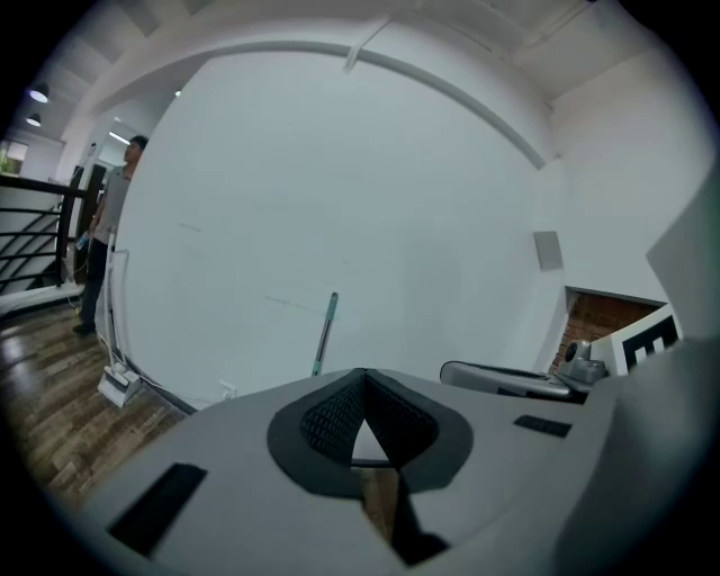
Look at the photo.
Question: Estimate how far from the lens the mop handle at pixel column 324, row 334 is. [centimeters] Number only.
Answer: 57

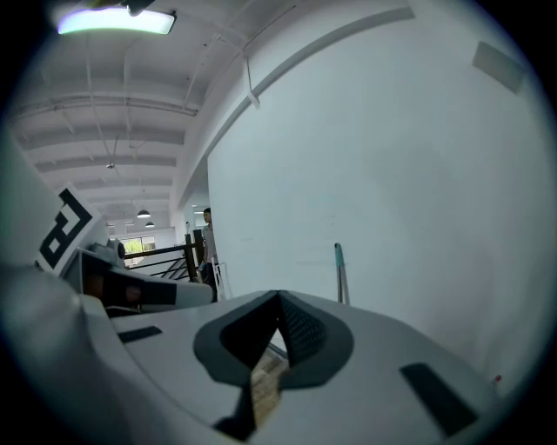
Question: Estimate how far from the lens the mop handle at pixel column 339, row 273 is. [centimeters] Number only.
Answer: 47

